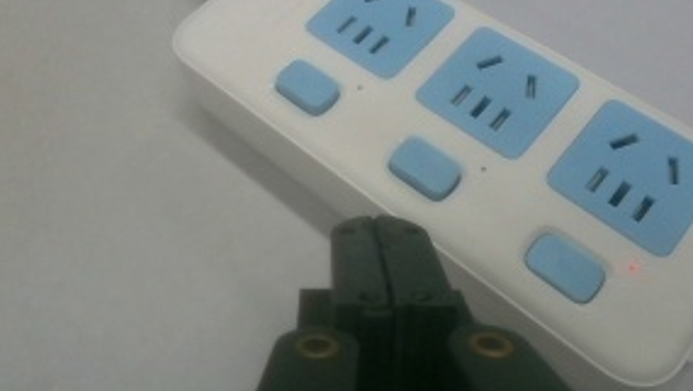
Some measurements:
camera depth of pixel x=76, y=217:
17.0 cm
pixel of the strip:
x=492, y=139
the small red light camera distance:
12.5 cm
